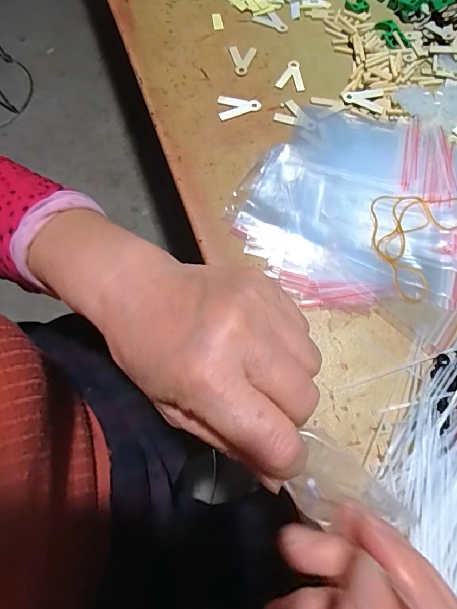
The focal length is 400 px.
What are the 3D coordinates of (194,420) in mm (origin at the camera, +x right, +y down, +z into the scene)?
(-14, 52, 212)

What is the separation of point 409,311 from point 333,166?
0.492 ft

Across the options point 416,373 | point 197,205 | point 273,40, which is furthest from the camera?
point 273,40

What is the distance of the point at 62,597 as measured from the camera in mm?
333

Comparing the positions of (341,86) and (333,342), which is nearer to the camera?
(333,342)

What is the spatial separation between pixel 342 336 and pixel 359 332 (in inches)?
0.56

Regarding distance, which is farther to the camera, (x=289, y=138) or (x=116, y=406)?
(x=116, y=406)

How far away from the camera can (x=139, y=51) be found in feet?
1.36

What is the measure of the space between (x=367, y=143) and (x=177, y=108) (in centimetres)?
19.9

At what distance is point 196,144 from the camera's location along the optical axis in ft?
1.26

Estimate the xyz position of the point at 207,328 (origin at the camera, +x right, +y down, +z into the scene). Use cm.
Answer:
(-0.8, 0.8, 18.8)

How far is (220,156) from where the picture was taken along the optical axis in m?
0.38

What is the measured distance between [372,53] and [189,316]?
0.39m

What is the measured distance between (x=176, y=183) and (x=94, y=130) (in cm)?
102.7

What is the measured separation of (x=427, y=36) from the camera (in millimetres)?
402

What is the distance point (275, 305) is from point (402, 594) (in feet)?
0.38

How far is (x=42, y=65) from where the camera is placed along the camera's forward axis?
4.123 ft

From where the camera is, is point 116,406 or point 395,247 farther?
point 116,406

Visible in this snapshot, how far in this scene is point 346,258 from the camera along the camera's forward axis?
0.34 m

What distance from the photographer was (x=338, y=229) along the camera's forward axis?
349 millimetres

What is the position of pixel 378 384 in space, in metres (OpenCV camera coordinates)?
(0.118, 0.059, 0.322)

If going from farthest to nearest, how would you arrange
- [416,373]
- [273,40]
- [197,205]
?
[273,40] > [197,205] > [416,373]

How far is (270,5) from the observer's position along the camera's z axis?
1.397ft
